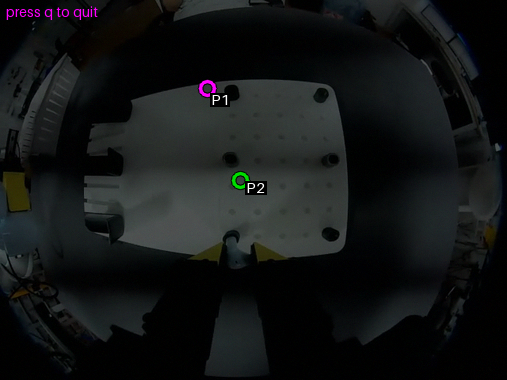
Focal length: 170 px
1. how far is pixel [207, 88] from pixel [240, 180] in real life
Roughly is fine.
approx 94mm
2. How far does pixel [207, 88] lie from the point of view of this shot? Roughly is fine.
138mm.
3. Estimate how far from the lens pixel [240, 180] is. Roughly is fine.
I'd say 132mm.
